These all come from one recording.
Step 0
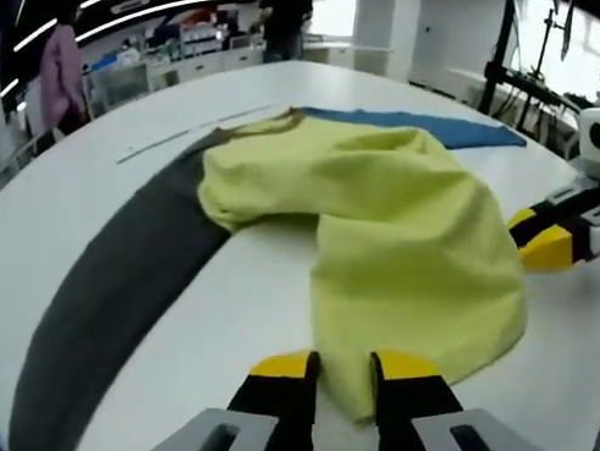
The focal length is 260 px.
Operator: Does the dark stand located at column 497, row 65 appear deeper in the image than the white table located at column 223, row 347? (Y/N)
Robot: Y.
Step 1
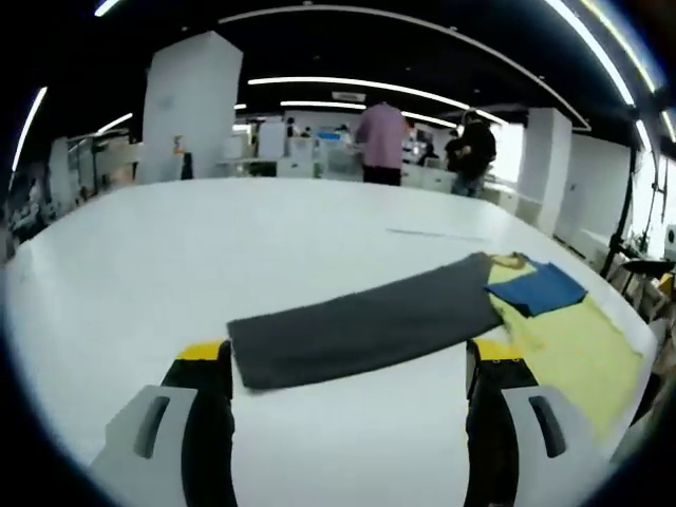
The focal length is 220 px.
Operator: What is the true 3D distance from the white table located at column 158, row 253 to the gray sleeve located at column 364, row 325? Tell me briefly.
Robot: About 36.1 centimeters, straight-line.
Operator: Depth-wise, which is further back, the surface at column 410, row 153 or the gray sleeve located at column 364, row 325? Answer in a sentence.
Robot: That's the surface at column 410, row 153.
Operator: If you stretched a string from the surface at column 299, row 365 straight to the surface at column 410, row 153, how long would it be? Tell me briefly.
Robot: 582.6 centimeters
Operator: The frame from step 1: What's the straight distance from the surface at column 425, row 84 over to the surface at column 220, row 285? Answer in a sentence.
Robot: It comes to 541.2 centimeters.
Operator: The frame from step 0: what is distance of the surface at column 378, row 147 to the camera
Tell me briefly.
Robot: Estimated at 25.3 centimeters.
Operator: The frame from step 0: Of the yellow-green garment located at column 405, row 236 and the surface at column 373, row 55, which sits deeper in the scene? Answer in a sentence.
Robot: The surface at column 373, row 55 is more distant.
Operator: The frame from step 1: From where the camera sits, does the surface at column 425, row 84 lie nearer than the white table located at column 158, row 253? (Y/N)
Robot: N.
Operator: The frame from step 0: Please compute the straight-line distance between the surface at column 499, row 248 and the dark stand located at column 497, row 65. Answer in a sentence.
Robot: They're about 78.1 centimeters apart.
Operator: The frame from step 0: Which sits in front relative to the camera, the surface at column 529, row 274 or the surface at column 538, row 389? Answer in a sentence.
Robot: I'd say the surface at column 538, row 389.
